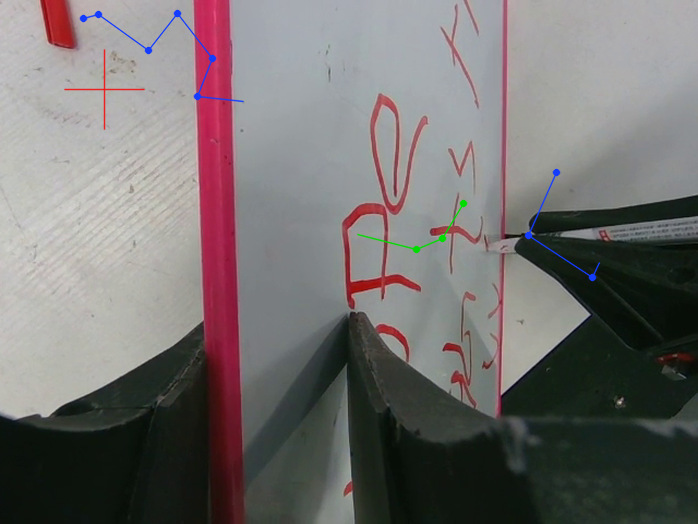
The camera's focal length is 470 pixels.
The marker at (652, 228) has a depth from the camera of 223 mm.
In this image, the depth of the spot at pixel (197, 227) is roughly 295 mm.
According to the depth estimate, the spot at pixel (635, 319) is 239 mm from the camera.
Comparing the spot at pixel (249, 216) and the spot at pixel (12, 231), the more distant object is the spot at pixel (12, 231).
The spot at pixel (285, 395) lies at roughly 117 mm from the camera.
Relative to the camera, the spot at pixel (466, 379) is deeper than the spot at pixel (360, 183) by 121 mm.
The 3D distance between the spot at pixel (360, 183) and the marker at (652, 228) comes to 150 mm.
